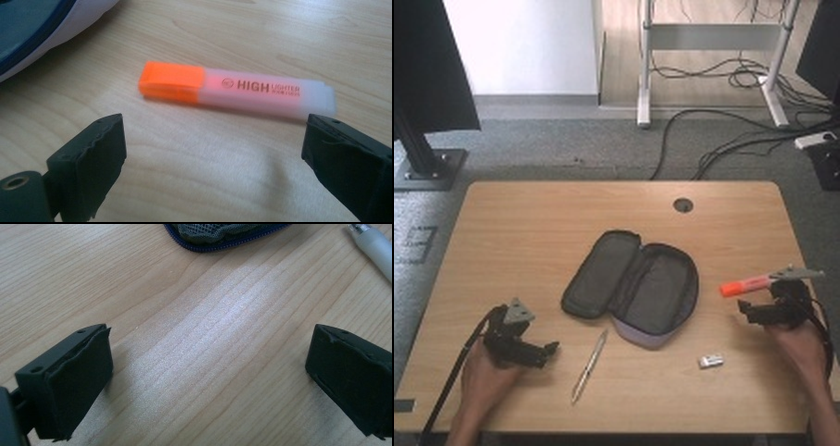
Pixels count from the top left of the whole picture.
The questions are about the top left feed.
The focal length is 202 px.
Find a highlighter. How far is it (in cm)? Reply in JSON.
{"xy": [236, 87], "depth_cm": 12.4}
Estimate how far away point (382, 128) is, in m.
0.12
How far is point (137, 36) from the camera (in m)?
0.17
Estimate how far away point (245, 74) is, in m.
0.13
